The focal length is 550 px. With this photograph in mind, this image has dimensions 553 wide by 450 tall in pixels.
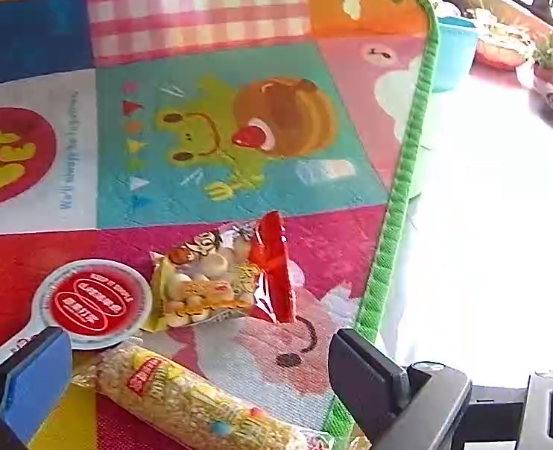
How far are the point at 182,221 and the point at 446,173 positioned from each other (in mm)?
1241

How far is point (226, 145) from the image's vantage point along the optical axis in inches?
16.10

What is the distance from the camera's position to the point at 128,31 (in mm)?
447

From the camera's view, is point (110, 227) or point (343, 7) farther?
point (343, 7)

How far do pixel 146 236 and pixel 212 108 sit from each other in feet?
0.471

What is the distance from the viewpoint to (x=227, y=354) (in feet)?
0.888

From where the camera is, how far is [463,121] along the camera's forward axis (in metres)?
1.727

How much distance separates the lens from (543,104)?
189.7 centimetres

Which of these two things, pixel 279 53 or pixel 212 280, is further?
pixel 279 53

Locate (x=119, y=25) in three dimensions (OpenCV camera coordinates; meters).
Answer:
(-0.132, -0.172, 0.444)

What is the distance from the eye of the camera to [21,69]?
434 millimetres

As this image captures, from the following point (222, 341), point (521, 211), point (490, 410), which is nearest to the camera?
point (490, 410)

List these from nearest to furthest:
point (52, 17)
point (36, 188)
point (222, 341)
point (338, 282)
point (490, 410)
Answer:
point (490, 410), point (222, 341), point (338, 282), point (36, 188), point (52, 17)

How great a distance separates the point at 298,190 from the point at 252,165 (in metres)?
0.041

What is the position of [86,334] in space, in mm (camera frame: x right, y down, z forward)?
(-90, 53, 252)

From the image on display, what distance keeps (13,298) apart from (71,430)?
0.093 meters

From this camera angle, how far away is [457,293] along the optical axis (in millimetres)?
1120

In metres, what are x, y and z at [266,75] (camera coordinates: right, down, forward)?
(-0.007, -0.125, 0.455)

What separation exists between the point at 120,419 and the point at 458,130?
1615 millimetres

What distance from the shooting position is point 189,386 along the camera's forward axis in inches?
8.91

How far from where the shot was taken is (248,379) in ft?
0.853

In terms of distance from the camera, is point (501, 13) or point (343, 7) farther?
point (501, 13)

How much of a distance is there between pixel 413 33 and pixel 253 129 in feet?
0.659
